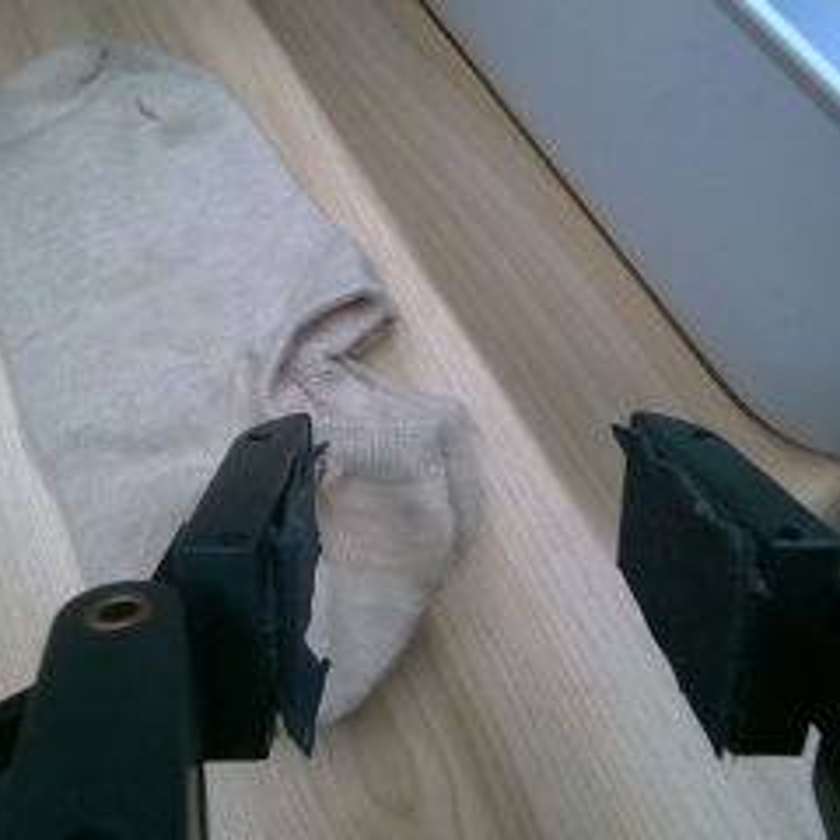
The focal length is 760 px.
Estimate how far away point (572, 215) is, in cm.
19.7
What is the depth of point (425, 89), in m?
0.214
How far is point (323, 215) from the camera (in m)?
0.195
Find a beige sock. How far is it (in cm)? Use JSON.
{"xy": [187, 299], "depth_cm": 18.6}
